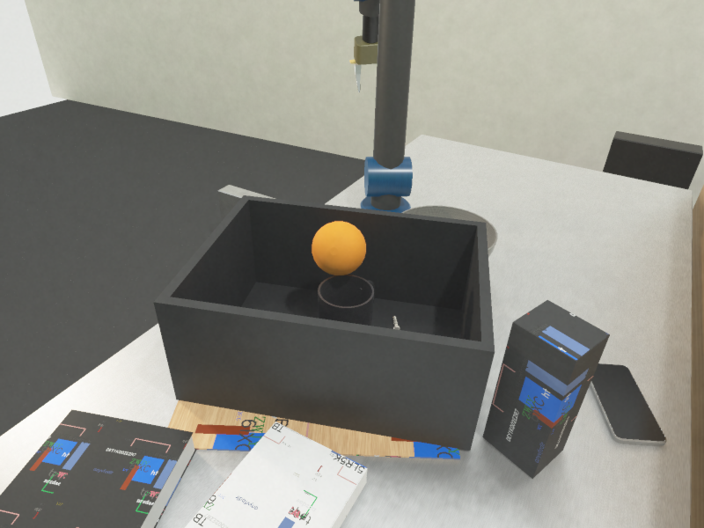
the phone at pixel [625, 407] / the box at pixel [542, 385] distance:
9.4 inches
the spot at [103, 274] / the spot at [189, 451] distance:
85.1 inches
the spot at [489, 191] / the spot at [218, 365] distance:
35.3 inches
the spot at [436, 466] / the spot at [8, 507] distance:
18.8 inches
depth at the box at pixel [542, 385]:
21.9 inches
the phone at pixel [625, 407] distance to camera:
27.9 inches
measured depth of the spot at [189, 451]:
24.6 inches
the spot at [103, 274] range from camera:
99.1 inches
